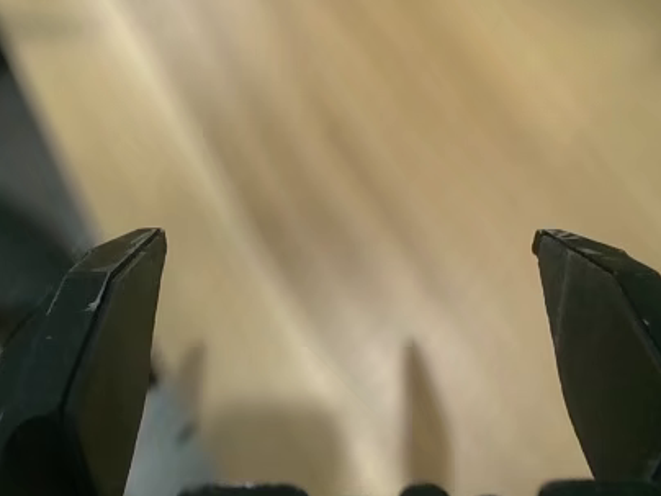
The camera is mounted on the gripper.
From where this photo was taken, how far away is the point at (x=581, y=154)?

~0.27 m

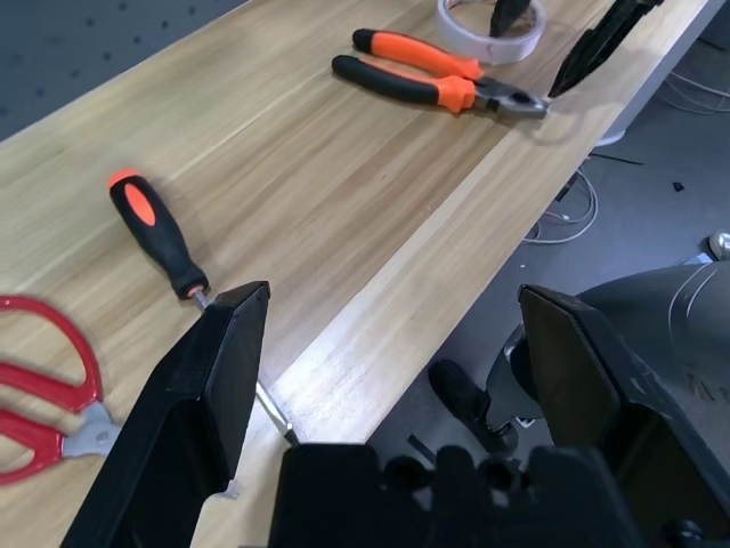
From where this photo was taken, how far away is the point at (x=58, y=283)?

~0.24 m

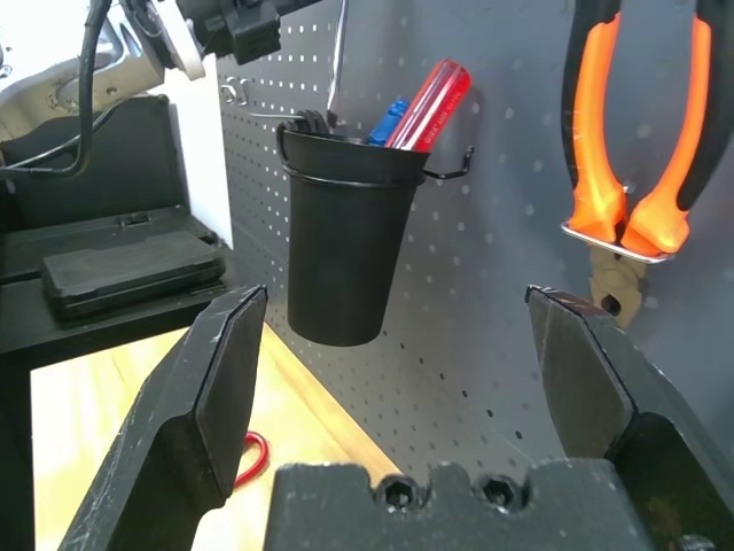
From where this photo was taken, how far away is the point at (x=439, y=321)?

~0.34 m

